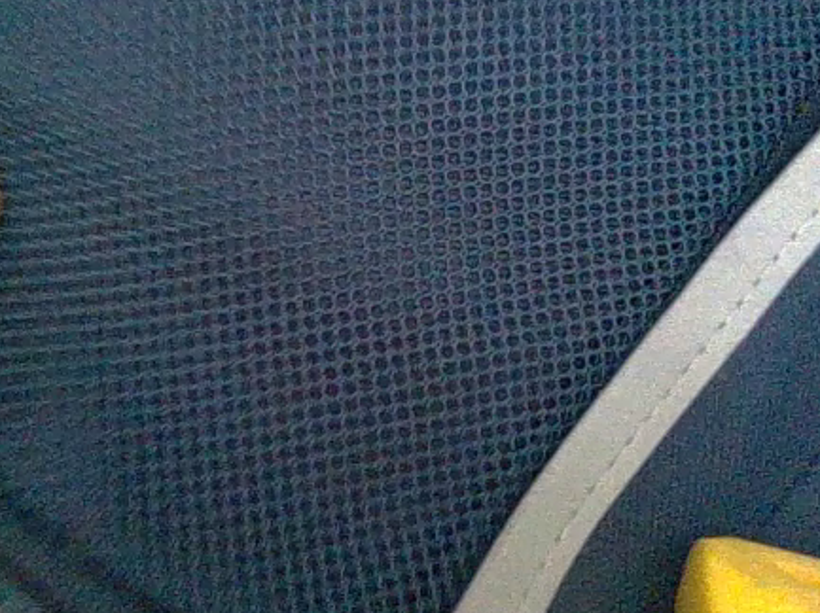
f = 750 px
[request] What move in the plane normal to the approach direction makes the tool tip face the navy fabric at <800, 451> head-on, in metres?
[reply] 0.065 m right; 0.009 m up
